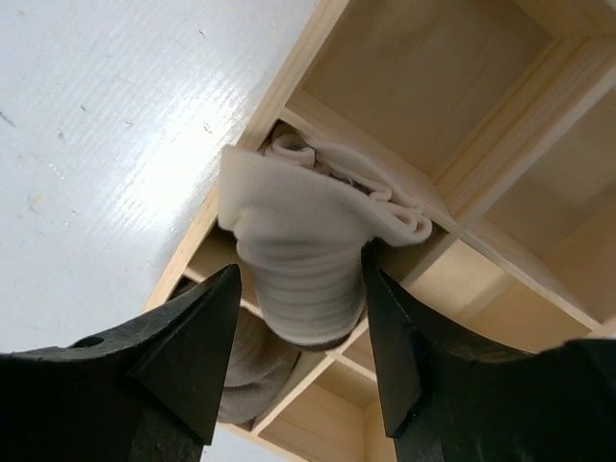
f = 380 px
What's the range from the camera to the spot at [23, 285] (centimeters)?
Approximately 23.1 centimeters.
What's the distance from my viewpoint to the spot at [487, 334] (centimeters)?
Approximately 19.0 centimeters.
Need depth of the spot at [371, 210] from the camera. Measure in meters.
Approximately 0.120 meters.
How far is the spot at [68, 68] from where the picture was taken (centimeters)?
Approximately 16.9 centimeters.
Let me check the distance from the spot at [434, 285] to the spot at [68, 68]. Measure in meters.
Approximately 0.205 meters.
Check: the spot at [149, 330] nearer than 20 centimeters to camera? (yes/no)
Yes.
